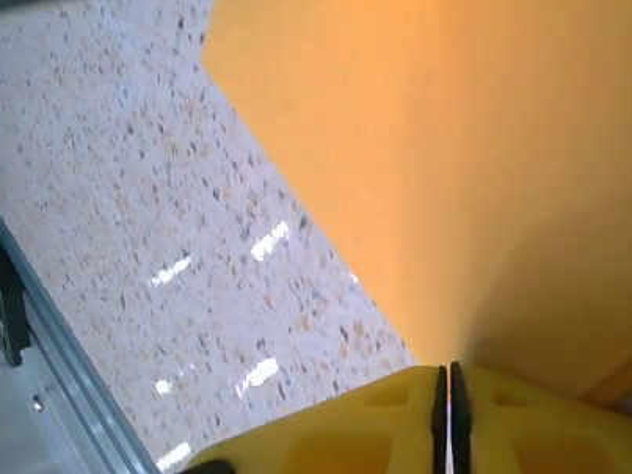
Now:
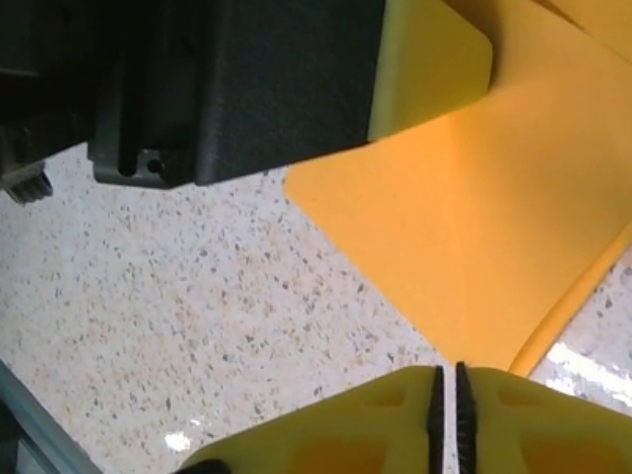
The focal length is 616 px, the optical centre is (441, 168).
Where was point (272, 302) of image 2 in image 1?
[203, 212]
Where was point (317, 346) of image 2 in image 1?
[256, 287]
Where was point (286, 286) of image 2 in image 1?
[216, 195]
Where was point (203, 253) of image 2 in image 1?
[129, 129]
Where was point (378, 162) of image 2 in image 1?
[322, 21]
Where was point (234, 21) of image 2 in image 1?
out of view
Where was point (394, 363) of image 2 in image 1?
[348, 342]
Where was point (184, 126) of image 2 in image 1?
out of view
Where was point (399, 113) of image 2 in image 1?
out of view
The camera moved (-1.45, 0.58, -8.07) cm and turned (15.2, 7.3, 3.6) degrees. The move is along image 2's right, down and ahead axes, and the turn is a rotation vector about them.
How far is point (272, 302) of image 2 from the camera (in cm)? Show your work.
In image 1: (203, 212)
Lens distortion: small
Corrected for the turn = (203, 212) rotated by (-15.2, -7.3, -3.6) degrees = (98, 412)
Shift in x = 98 − 272 = -174 px
Pixels from centre = 98 − 441 = -343 px
Depth = (focal length × move right − pixels from centre × move ahead) / shift = (616 × (-1.45) − (-343) × (-8.07)) / (-174) = (-893.2 − 2768.01) / (-174) = -3661.21 / (-174) = 21.0 cm
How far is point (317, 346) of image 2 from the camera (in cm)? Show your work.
In image 1: (256, 287)
Lens distortion: small
Corrected for the turn = (256, 287) rotated by (-15.2, -7.3, -3.6) degrees = (157, 498)
Shift in x = 157 − 317 = -160 px
Pixels from centre = 157 − 441 = -284 px
Depth = (focal length × move right − pixels from centre × move ahead) / shift = (616 × (-1.45) − (-284) × (-8.07)) / (-160) = (-893.2 − 2291.88) / (-160) = -3185.08 / (-160) = 19.9 cm
